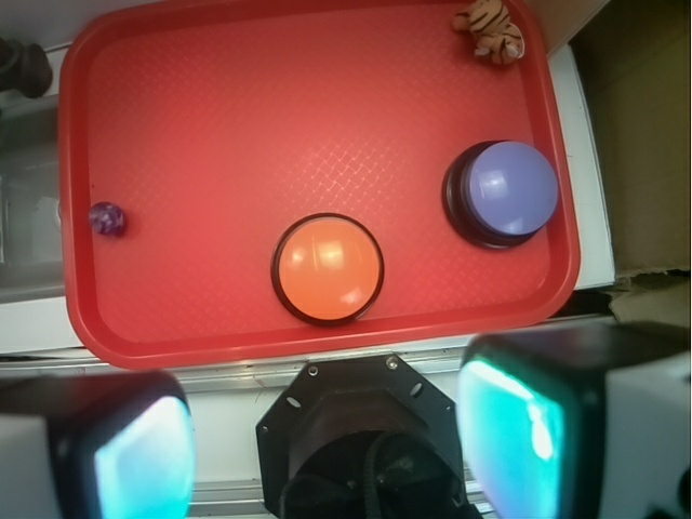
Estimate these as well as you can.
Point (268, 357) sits 0.274 metres from the camera.
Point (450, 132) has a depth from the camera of 0.295 metres.
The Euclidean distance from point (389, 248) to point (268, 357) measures 0.129 metres.
